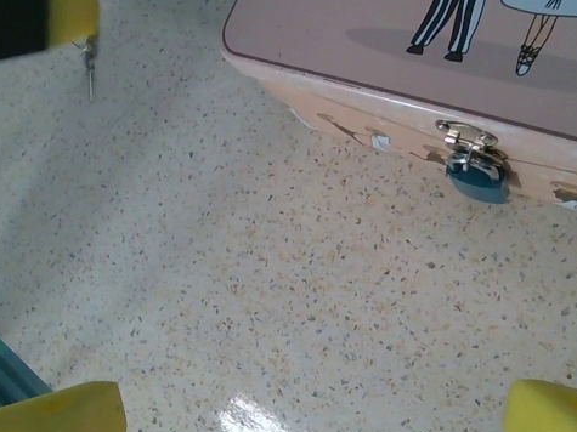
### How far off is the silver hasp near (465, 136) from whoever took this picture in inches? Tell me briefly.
6.7 inches or so.

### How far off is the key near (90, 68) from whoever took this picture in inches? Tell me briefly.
15.7 inches or so.

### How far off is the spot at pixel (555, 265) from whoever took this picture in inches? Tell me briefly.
8.3 inches or so.

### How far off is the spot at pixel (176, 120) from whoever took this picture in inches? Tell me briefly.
13.4 inches or so.

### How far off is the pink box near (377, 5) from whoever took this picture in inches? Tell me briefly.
7.3 inches or so.

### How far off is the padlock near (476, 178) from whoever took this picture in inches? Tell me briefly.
7.8 inches or so.

